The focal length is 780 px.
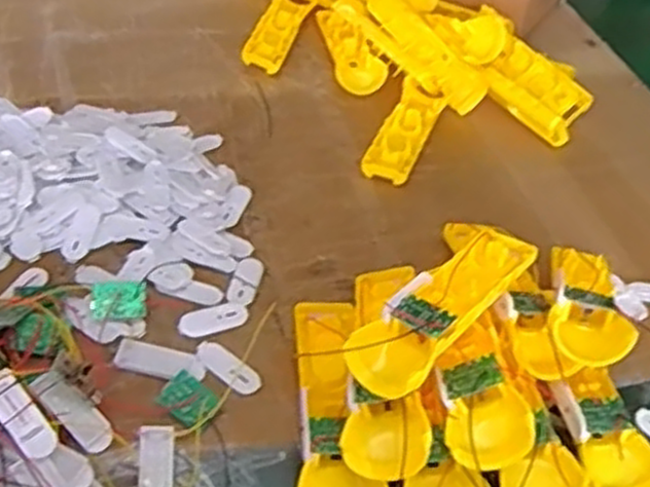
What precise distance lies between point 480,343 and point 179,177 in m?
0.287

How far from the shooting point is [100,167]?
0.633 metres

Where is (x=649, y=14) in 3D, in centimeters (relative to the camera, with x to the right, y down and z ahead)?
(48.5, -34.2, 118.2)

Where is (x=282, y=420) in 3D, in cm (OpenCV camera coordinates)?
(-2.8, 11.6, 51.4)

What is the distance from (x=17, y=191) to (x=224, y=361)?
21.1 centimetres

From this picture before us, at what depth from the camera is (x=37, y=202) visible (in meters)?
0.592

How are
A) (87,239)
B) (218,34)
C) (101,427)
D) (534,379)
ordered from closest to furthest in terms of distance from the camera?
1. (101,427)
2. (534,379)
3. (87,239)
4. (218,34)

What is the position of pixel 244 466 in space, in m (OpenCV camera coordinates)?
(-0.051, 0.140, 0.490)

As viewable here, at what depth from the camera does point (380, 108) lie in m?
0.791

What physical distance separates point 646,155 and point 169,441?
1.788 feet

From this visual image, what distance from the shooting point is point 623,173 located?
749mm

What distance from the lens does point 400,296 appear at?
49.9 centimetres

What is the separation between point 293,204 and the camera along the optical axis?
67.0cm

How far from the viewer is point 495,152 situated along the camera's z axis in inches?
29.86

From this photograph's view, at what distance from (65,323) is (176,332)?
0.074 metres

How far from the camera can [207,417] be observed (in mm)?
499

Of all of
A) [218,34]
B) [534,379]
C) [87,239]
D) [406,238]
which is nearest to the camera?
[534,379]

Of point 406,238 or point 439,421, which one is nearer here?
point 439,421

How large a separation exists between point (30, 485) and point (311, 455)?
16.0 centimetres

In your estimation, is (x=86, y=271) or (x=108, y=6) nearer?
(x=86, y=271)

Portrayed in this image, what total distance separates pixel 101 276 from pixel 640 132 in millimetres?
559

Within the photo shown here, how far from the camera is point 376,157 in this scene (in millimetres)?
703

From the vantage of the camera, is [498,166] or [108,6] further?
[108,6]
